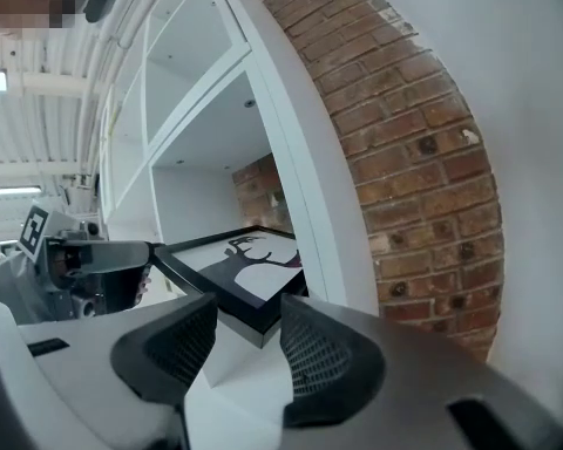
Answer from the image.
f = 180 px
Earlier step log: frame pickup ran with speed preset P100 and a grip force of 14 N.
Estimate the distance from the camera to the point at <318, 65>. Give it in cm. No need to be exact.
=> About 37 cm
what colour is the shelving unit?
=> White
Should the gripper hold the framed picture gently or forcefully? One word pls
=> Gently
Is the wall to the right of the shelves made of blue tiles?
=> No, it's reddish-brown brick with a plain pale surface beside it.
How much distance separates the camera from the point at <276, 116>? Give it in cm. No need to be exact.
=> About 13 cm
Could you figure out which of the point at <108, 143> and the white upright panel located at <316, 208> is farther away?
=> The point at <108, 143>
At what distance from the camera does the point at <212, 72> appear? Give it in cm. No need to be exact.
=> About 16 cm
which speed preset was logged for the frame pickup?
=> P100
